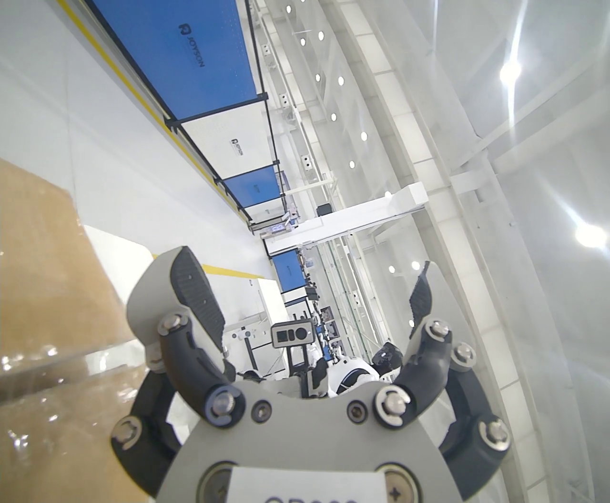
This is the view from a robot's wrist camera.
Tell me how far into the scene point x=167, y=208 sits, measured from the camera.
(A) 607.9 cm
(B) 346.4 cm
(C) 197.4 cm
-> (C)
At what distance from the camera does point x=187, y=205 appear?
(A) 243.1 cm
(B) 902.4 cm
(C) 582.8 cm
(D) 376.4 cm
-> (A)
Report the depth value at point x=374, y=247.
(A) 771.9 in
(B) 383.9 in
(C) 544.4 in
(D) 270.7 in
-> (B)
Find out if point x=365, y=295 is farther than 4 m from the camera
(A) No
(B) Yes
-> (B)
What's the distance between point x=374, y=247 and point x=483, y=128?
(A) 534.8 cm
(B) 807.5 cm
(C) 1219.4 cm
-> (A)
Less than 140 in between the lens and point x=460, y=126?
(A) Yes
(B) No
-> (B)
